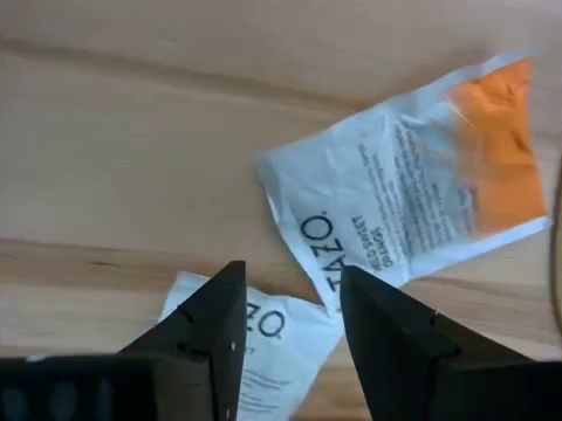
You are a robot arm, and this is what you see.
### Horizontal and vertical move so the jaws point at the packet located at <405, 191>? [inches] Answer in a sentence.
Correction is 1.3 in to the right and 0.9 in up.

### Along the tool's pointing axis, how far past the tip is the packet located at <405, 191>? [inches] Tell me briefly.
0.7 in.

